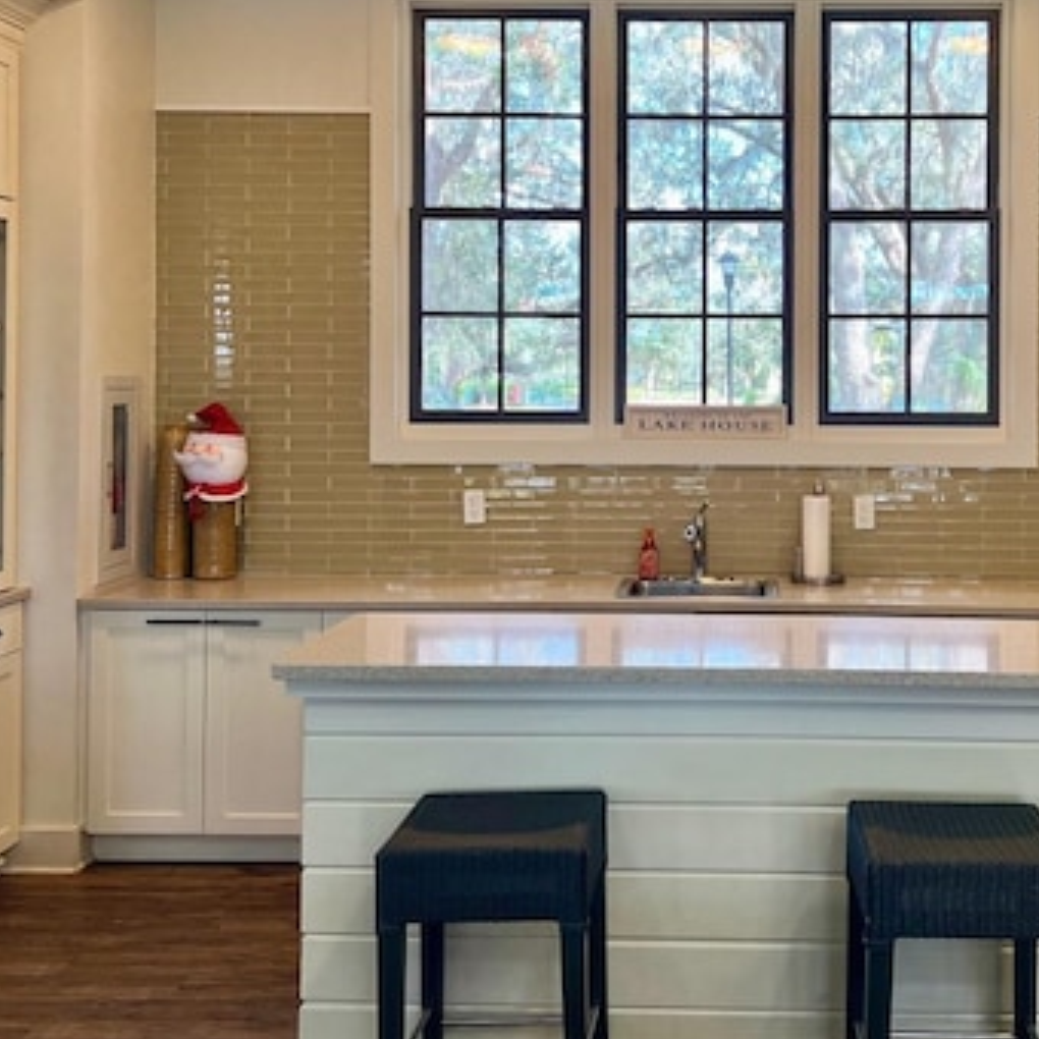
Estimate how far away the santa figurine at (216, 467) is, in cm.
427.0
